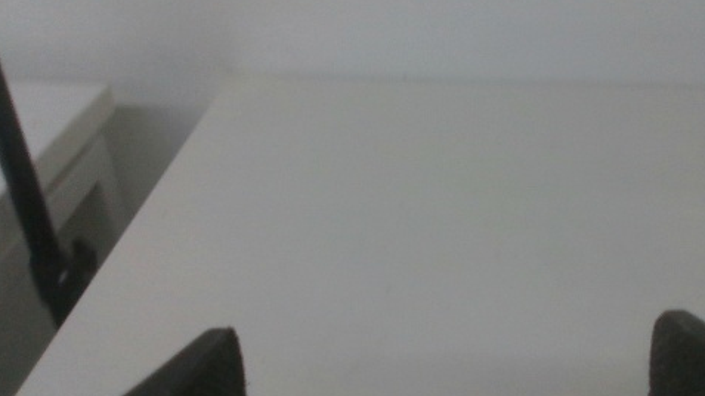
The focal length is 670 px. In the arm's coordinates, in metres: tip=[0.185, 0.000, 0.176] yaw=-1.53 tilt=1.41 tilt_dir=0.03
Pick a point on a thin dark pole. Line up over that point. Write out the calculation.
Thin dark pole: pixel (11, 154)
Spot straight below the gripper: below the image
Gap right in the image: about -0.269 m
Gap up in the image: about 0.300 m
Image right, in the arm's axes = (cos(yaw), sin(yaw)) = (cos(-1.53), sin(-1.53)) = (0.041, -0.999)
Image up, in the arm's axes = (-sin(yaw), cos(yaw)) = (0.999, 0.041)
Move = gap right * image right + gap up * image up = -0.269 * (0.041, -0.999) + 0.300 * (0.999, 0.041) = (0.289, 0.281) m
Target = tip + move = (0.185, 0.000) + (0.289, 0.281) = (0.474, 0.281) m
Length of the move = sqrt(0.289^2 + 0.281^2) = 0.403 m
Lined up before the move (within 0.02 m)? 0.403 >= 0.02, so no
